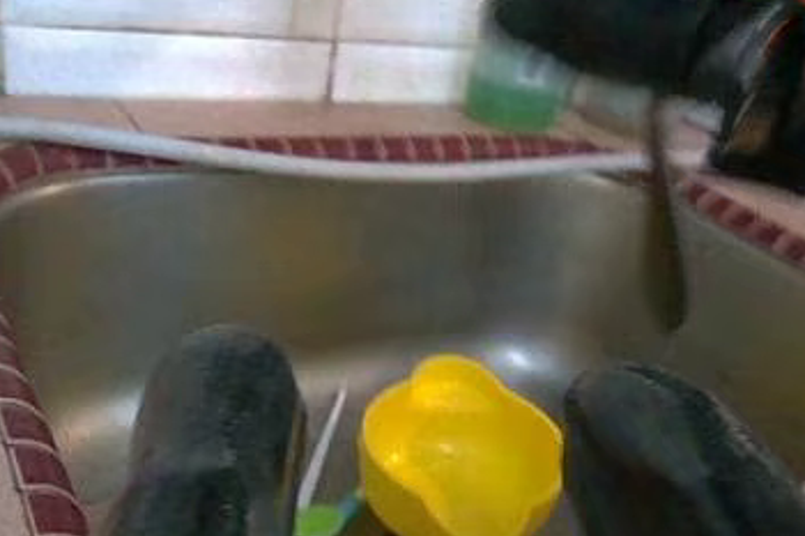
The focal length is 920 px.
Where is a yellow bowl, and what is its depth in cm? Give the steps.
Pixel: (461, 456)
Edges: (376, 401), (537, 526)
Size in pixels = √((537 - 376)² + (526 - 401)²) = 204 px
True size ≈ 10.3 cm
Depth = focal length · true size / size in pixels = 920 · 10.3 / 204 = 46.5 cm
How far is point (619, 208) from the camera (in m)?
0.562
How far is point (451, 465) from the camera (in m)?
0.475
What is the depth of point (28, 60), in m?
0.470
